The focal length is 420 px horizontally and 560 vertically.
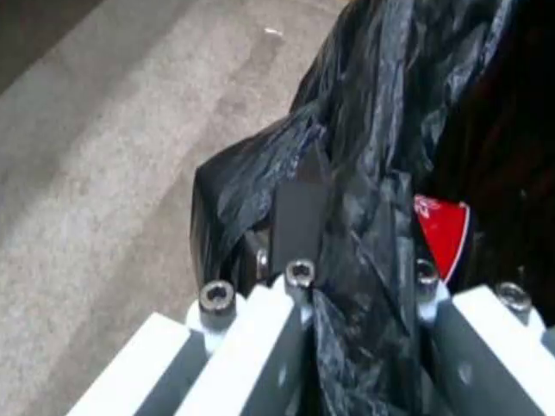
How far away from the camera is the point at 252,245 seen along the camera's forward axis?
0.410ft

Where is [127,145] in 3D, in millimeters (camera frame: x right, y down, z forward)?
(-221, -70, 635)

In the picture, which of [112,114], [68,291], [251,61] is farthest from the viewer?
[251,61]

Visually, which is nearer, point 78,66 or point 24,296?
point 24,296

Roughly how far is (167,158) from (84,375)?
258 mm

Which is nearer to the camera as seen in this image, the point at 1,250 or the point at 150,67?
the point at 1,250

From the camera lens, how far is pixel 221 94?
72.3cm

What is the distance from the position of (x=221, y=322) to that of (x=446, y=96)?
0.075 m

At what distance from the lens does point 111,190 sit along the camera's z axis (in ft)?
1.935

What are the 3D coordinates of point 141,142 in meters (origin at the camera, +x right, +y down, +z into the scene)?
(-0.203, -0.075, 0.642)

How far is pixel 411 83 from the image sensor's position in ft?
0.357

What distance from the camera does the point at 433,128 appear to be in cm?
11.2

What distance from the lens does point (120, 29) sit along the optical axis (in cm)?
78.6

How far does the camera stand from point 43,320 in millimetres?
485

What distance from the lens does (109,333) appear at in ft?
1.595

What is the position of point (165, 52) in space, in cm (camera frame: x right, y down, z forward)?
(-20.1, -21.2, 76.4)

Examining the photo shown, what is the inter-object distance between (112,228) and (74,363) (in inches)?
5.52

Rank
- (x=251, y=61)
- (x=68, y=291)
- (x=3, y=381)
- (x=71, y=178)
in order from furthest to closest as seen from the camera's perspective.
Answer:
(x=251, y=61) > (x=71, y=178) > (x=68, y=291) > (x=3, y=381)

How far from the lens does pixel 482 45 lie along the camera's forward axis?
115 millimetres

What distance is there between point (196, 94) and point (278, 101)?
0.140 meters

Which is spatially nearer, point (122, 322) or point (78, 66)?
point (122, 322)

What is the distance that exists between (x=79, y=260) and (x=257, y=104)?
1.101 ft
